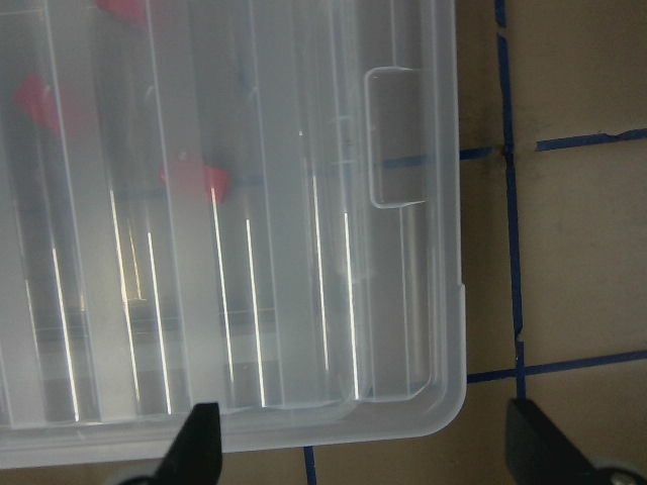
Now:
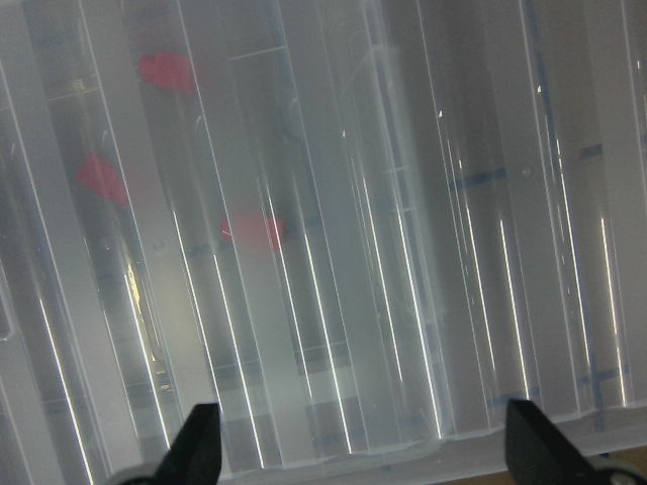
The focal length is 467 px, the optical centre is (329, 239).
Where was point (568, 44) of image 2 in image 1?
[532, 37]
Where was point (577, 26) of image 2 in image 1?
[542, 19]
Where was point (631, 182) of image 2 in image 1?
[580, 180]
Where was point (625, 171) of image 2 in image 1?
[575, 168]
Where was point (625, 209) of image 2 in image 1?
[572, 206]
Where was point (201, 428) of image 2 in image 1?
on the gripper
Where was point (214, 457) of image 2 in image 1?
on the gripper
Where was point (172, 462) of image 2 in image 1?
on the gripper
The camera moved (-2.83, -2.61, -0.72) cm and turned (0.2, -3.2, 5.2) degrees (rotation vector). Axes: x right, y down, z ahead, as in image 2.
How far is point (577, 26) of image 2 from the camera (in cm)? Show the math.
In image 1: (542, 19)
Lens distortion: small
With the camera's turn undone = (542, 19) rotated by (-0.2, 3.2, -5.2) degrees = (552, -5)
Shift in y = -5 - 26 = -31 px
Pixels from centre = -5 - 239 = -244 px
Depth = (focal length × move down - pixels from centre × move ahead) / shift = (467 × (-2.61) - (-244) × (-0.72)) / (-31) = (-1218.87 - 175.68) / (-31) = -1394.55 / (-31) = 45.0 cm
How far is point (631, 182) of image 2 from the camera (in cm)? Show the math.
In image 1: (580, 180)
Lens distortion: small
With the camera's turn undone = (580, 180) rotated by (-0.2, 3.2, -5.2) degrees = (608, 155)
Shift in y = 155 - 182 = -27 px
Pixels from centre = 155 - 239 = -84 px
Depth = (focal length × move down - pixels from centre × move ahead) / shift = (467 × (-2.61) - (-84) × (-0.72)) / (-27) = (-1218.87 - 60.48) / (-27) = -1279.35 / (-27) = 47.4 cm
